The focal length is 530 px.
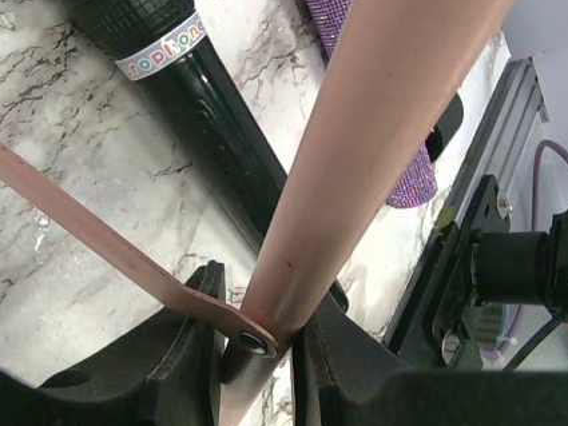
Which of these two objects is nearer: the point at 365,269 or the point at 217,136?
the point at 217,136

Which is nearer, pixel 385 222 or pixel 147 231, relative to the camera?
pixel 147 231

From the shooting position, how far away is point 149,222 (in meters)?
0.221

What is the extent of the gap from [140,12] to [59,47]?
0.129ft

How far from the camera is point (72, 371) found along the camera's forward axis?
7.5 cm

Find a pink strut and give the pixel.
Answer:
(11, 162)

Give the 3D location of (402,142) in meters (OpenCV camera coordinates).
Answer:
(0.014, -0.008, 0.061)

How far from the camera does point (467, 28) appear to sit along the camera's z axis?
0.157ft

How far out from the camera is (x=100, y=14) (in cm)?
17.7

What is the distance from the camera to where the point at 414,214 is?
403 millimetres

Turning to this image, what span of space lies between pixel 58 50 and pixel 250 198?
0.310 ft

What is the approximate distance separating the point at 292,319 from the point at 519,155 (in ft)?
1.856

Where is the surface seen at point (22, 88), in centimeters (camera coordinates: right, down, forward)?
(-9.2, -4.4, 18.3)

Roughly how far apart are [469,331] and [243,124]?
0.325m

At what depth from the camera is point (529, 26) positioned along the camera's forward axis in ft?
1.980

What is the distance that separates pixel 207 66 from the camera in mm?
200

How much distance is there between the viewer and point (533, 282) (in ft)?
1.371
